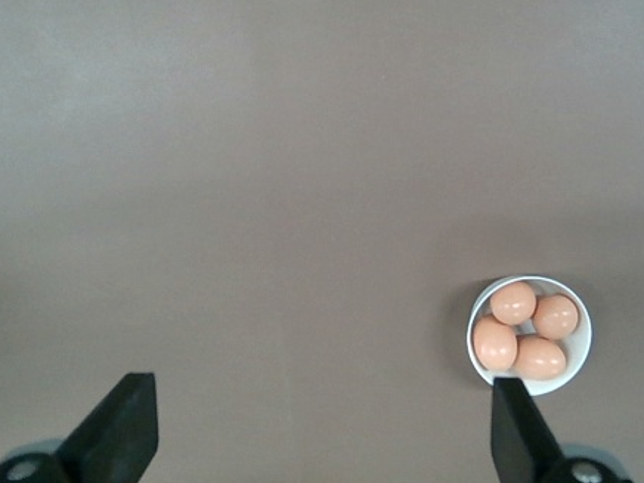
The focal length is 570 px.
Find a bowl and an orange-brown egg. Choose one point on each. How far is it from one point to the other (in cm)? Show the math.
Bowl: at (575, 344), depth: about 53.9 cm
Orange-brown egg: at (513, 303), depth: about 52.7 cm
Offset in the image plane: about 7.5 cm
Depth offset = 53.9 - 52.7 = 1.2 cm
Distance = sqrt(offset in the image plane^2 + depth offset^2) = sqrt(7.5^2 + 1.2^2) = 7.6 cm
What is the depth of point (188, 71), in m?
0.555
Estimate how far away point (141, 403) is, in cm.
14.0
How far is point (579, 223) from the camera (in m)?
0.568
